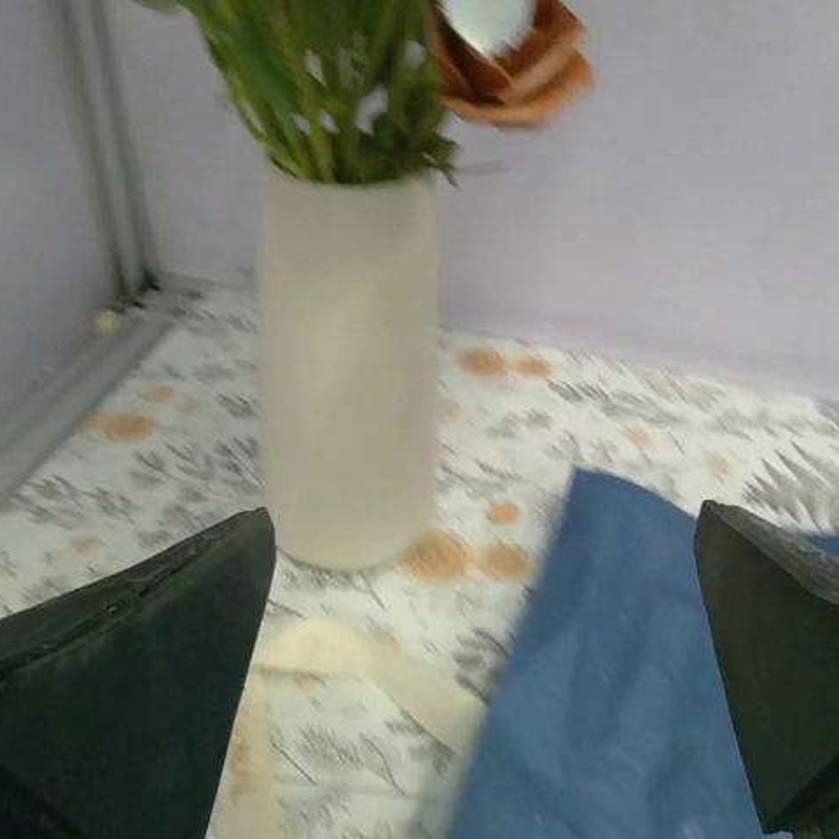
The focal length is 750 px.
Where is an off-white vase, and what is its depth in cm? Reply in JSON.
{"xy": [350, 236], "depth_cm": 29.6}
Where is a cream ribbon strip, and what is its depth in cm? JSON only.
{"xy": [318, 647], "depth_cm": 36.3}
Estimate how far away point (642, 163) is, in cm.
53.5
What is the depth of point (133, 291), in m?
0.64
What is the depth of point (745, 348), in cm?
60.9
